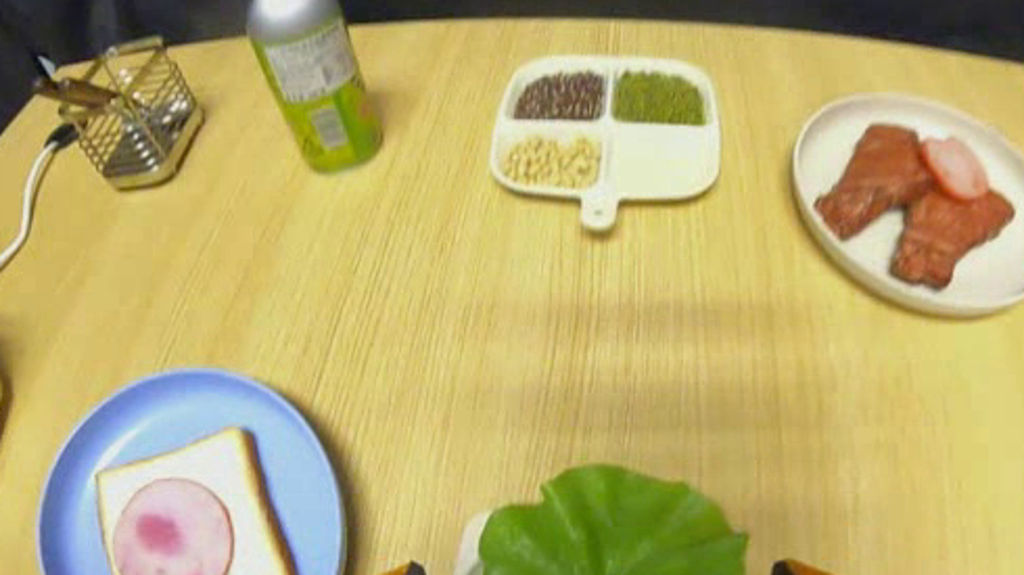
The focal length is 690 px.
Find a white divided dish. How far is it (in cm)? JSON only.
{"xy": [657, 157], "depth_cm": 45.7}
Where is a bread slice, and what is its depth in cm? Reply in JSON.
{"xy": [220, 461], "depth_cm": 30.9}
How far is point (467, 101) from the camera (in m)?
0.519
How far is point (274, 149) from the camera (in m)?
0.491
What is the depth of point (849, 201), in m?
0.415
